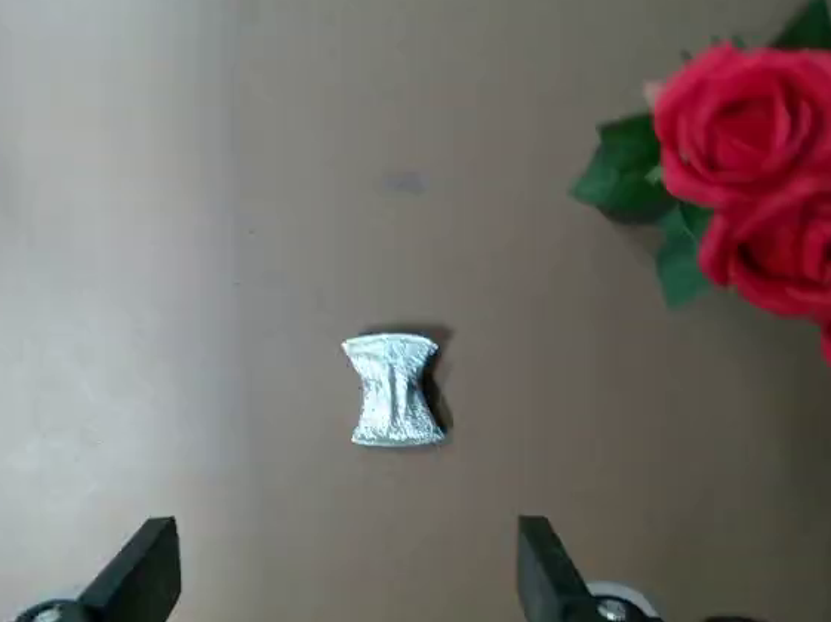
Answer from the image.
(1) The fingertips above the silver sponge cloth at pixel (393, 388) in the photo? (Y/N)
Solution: N.
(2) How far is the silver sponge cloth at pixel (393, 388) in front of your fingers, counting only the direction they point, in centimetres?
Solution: 41.7
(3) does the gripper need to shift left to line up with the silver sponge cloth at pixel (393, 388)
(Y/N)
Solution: N.
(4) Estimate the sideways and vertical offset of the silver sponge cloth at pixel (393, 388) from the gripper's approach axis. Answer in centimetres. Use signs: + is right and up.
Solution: [1.6, -6.0]
